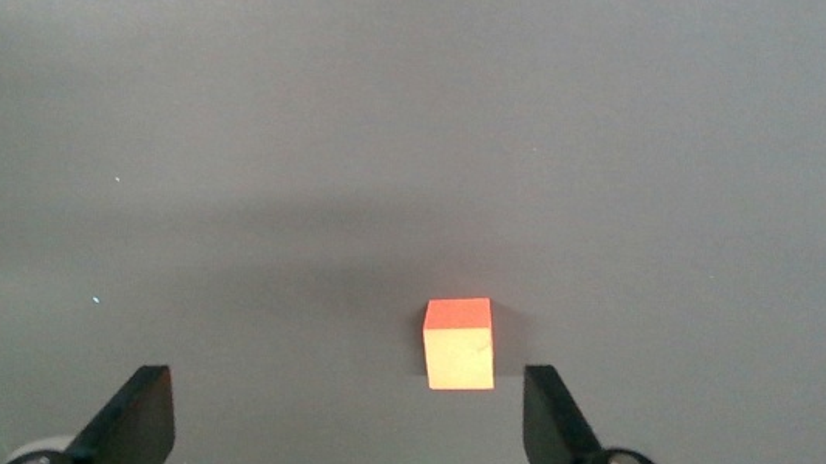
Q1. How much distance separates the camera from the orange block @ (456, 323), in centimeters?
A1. roughly 55.8 centimeters

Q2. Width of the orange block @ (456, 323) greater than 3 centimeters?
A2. yes

